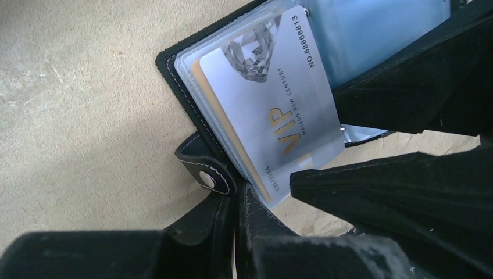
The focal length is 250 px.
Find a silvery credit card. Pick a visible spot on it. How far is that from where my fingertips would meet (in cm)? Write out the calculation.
Where the fingertips would meet: at (236, 182), depth ~ 14.8 cm
Silvery credit card: at (261, 77), depth ~ 11.4 cm
Forward = object depth - fingertip depth = 11.4 - 14.8 = -3.4 cm
Right of the fingertips ~ 1.3 cm
Down from the fingertips ~ -5.4 cm
Total distance = sqrt(forward**2 + right**2 + down**2) = sqrt((-3.4)**2 + 1.3**2 + (-5.4)**2) = 6.5 cm
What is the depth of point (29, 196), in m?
0.112
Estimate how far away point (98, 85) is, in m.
0.109
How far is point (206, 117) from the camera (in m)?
0.117
